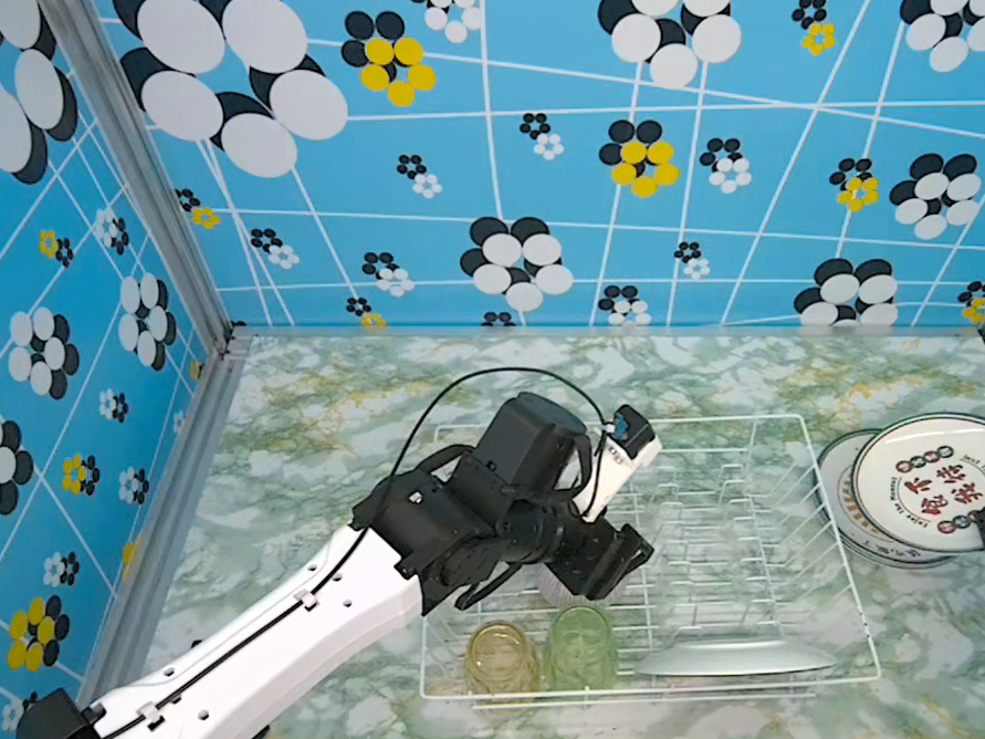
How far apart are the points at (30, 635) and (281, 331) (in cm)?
55.7
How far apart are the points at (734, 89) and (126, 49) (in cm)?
70.6
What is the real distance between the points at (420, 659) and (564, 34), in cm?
72.4
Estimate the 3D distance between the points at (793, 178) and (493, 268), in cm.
43.2
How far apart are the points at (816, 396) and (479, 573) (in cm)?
74.1
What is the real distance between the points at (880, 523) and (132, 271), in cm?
96.1
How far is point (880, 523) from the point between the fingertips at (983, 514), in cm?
10.7
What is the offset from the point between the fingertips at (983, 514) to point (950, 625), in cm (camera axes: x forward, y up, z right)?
5.7, -13.5, -0.8
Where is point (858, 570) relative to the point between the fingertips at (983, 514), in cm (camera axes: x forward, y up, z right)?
9.2, -7.8, -10.1
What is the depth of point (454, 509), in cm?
53.3
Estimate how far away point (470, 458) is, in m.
0.572
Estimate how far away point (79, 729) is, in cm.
41.5
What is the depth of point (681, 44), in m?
0.935
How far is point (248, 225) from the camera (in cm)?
112.7
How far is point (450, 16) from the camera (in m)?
0.907
